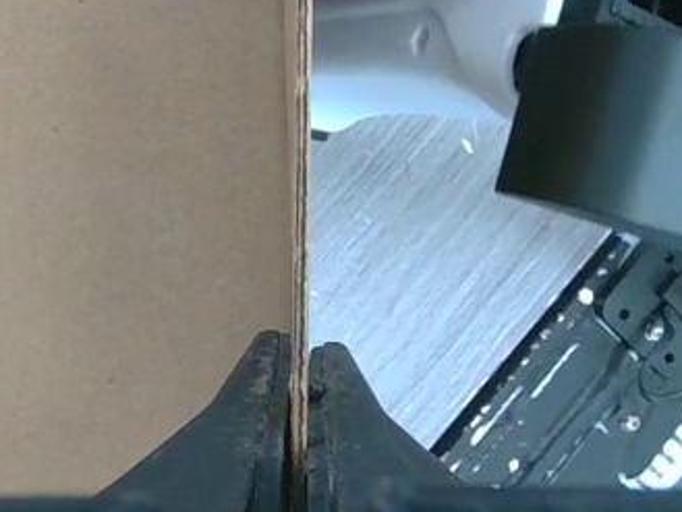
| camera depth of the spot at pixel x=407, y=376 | 48.3 cm. |
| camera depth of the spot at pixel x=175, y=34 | 18.5 cm. |
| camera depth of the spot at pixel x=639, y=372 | 51.8 cm. |
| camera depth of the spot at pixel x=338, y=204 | 46.0 cm. |
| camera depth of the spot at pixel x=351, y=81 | 23.0 cm. |
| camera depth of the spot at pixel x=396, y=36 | 19.9 cm. |
